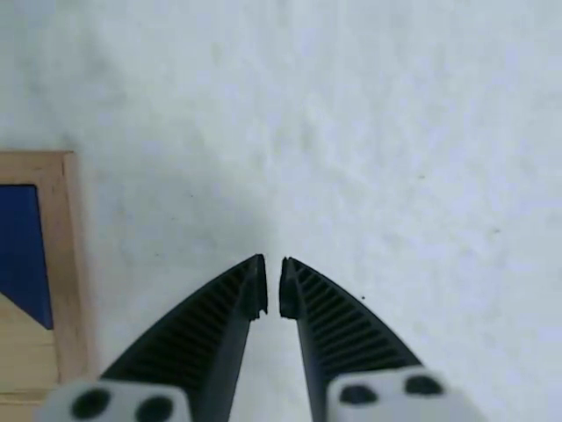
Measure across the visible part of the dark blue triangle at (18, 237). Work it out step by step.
Physical size ≈ 4.1 cm
Opposite edges: (12, 186), (27, 313)
Apparent size = √((27 - 12)² + (313 - 186)²) = 128 px
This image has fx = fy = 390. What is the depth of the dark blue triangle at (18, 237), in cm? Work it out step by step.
Distance from the camera = focal length · physical size / apparent size = 390 · 4.1 / 128 = 12.5 cm
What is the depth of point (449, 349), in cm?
15.0
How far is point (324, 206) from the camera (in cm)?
13.5
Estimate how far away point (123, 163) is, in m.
0.128
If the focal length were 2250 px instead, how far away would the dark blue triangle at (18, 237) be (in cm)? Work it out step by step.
Distance from the camera = focal length · physical size / apparent size = 2250 · 4.1 / 128 = 72.1 cm
